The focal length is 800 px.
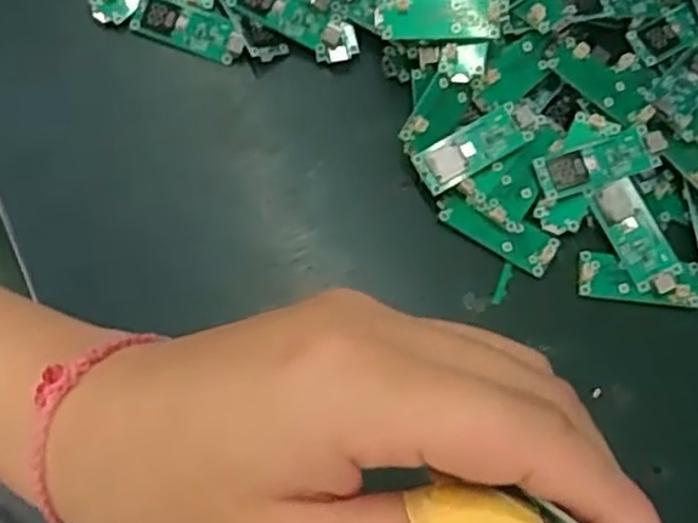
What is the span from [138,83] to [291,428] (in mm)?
246

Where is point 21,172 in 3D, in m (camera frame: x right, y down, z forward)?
(-0.136, -0.037, 0.334)

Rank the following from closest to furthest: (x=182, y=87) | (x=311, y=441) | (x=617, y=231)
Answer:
(x=311, y=441)
(x=617, y=231)
(x=182, y=87)

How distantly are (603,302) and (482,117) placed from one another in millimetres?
90

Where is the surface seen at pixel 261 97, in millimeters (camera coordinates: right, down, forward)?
(-38, -72, 350)

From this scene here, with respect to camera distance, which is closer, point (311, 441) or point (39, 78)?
point (311, 441)

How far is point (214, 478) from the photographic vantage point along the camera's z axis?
6.07 inches

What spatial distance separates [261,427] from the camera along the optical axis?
0.152 meters

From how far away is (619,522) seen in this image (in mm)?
144

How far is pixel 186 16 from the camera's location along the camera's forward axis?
0.353m

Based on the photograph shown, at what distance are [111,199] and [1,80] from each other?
0.241 ft

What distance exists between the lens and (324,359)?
15.1 centimetres

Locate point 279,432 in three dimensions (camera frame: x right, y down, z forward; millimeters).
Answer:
(-13, 32, 150)

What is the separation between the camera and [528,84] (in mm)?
335

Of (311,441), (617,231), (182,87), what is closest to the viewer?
(311,441)

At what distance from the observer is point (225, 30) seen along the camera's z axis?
35.1 cm

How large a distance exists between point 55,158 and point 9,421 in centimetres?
18.2

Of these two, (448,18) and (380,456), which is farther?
(448,18)

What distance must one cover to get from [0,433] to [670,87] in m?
0.286

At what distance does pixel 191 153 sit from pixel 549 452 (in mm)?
239

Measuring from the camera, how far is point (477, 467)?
14.6 cm

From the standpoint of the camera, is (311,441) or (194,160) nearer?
(311,441)

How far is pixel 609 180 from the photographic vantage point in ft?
1.049
